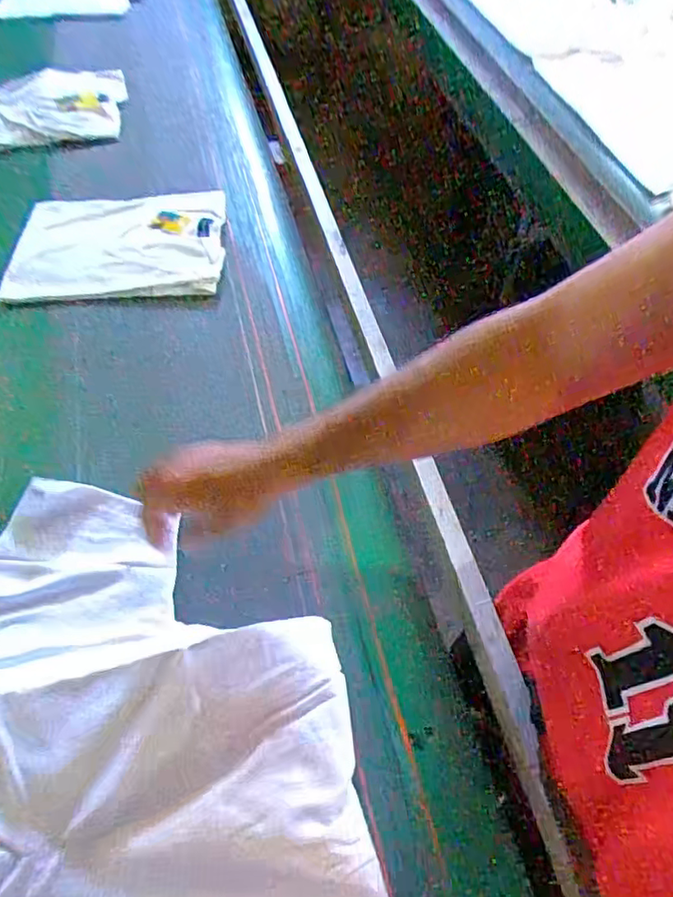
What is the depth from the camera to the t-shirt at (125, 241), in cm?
86.5
